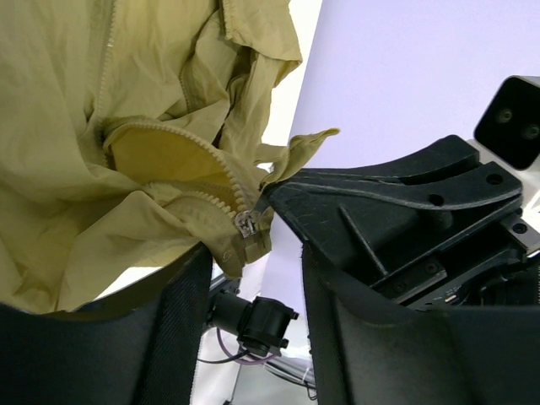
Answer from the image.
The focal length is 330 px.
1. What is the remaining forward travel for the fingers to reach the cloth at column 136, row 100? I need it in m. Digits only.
0.142
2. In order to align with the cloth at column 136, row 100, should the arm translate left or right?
left
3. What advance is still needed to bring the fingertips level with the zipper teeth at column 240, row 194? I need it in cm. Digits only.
1.8
